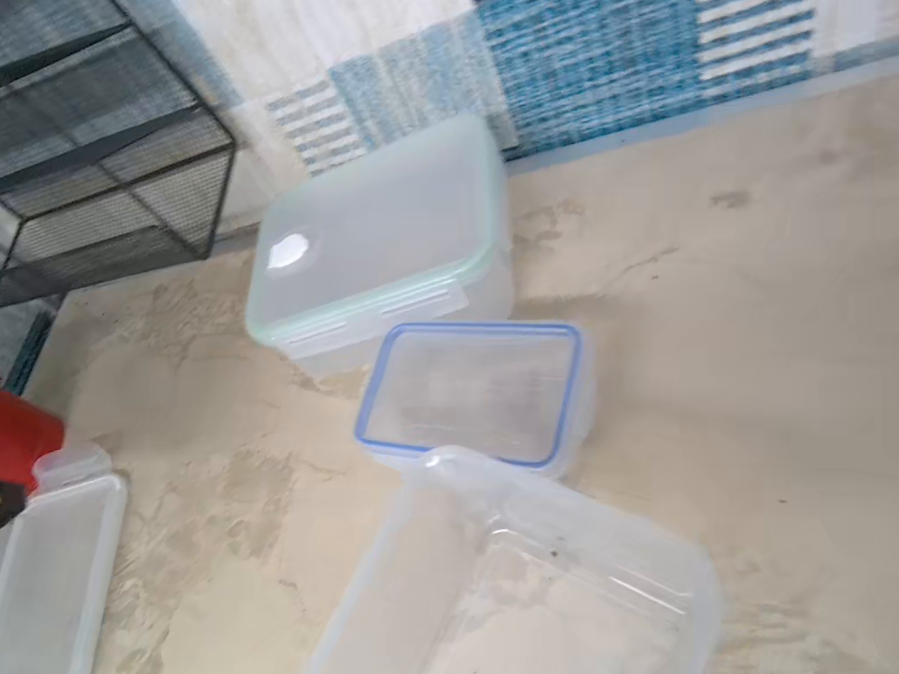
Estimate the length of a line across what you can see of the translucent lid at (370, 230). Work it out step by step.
Physical size ≈ 19.9 cm
Opposite edges: (252, 272), (504, 183)
Size in the image = √((504 − 252)² + (272 − 183)²) = 267 px
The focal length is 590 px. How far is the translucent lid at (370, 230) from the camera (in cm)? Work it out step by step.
Distance from the camera = focal length × physical size / size in the image = 590 × 19.9 / 267 = 44.0 cm
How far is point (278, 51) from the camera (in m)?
0.482
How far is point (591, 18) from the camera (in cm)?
42.1
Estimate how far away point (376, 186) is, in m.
0.436
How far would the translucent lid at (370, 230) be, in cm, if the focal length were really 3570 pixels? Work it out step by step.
Distance from the camera = focal length × physical size / size in the image = 3570 × 19.9 / 267 = 266.1 cm
